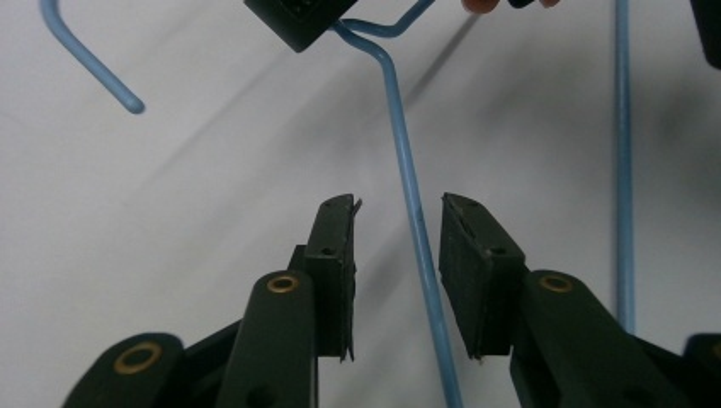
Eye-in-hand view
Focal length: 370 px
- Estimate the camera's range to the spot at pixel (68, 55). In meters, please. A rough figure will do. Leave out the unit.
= 0.20
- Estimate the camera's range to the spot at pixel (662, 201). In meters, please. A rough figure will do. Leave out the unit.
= 0.13
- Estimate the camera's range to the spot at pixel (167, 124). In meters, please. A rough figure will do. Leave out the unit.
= 0.17
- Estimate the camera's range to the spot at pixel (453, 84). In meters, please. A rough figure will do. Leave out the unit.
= 0.16
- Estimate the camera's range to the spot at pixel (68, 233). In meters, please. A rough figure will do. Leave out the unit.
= 0.15
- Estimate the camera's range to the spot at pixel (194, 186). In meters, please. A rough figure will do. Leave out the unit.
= 0.16
